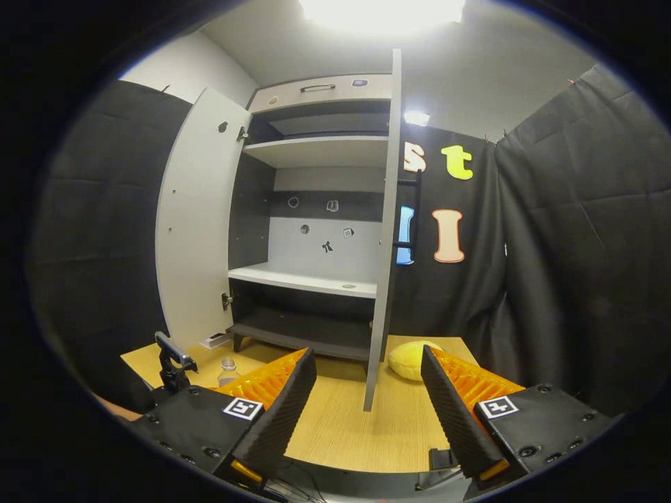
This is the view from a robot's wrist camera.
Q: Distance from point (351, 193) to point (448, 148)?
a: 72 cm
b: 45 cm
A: a
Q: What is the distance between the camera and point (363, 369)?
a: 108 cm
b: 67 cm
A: b
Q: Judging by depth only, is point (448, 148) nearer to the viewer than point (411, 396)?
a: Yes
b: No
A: b
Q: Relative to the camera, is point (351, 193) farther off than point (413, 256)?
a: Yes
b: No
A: b
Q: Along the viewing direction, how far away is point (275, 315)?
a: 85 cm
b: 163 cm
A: a
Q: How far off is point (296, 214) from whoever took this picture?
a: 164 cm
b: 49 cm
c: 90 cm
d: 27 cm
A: c
